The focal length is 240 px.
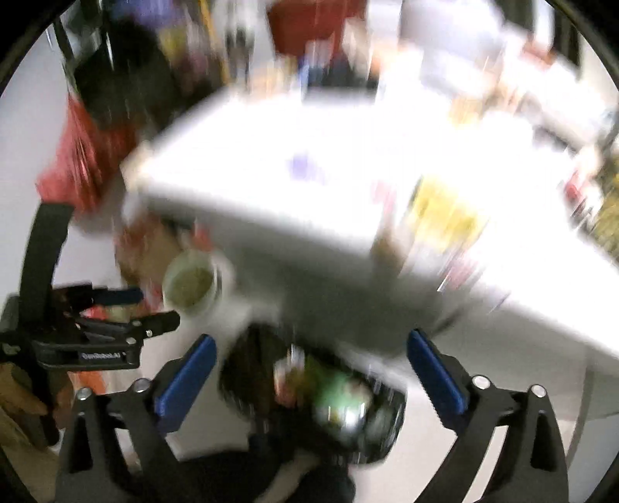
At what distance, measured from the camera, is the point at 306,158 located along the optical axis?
17.6 cm

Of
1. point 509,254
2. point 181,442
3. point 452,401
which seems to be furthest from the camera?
point 181,442

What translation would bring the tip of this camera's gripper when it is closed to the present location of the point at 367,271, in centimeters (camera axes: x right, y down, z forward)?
(4.4, -3.4, 5.8)

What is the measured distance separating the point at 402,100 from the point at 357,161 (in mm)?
185

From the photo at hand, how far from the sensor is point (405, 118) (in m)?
0.227

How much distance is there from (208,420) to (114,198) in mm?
1095

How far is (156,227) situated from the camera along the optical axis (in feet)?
3.069

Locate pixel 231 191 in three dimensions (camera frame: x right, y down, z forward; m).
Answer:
(-0.069, -0.067, 0.191)

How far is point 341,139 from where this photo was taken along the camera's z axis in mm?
188

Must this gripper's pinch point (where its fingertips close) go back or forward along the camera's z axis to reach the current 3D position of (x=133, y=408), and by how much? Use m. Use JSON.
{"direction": "back", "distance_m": 0.079}

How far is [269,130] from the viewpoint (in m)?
0.239

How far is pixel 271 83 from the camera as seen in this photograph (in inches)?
10.56

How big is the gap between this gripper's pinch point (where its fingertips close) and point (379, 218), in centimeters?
8.9

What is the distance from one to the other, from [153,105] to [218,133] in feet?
1.139

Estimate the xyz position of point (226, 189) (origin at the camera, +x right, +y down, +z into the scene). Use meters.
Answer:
(-0.076, -0.070, 0.194)

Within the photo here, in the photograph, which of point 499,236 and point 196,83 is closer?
point 499,236

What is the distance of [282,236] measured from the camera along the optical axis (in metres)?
0.198

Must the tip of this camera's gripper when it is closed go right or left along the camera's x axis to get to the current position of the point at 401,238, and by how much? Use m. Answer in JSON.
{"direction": "right", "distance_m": 0.057}

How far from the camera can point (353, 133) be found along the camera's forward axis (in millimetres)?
200

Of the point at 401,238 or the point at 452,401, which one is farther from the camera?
the point at 401,238

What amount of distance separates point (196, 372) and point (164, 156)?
31.2 cm

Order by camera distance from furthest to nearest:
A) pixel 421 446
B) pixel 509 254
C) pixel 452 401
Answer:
pixel 421 446 → pixel 509 254 → pixel 452 401

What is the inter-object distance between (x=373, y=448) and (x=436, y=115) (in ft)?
2.051

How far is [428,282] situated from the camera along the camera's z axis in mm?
159

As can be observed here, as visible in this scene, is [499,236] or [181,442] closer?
[499,236]

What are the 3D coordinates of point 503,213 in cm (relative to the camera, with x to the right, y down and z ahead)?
(16.1, -4.6, 14.7)

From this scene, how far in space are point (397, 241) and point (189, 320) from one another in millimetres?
1047
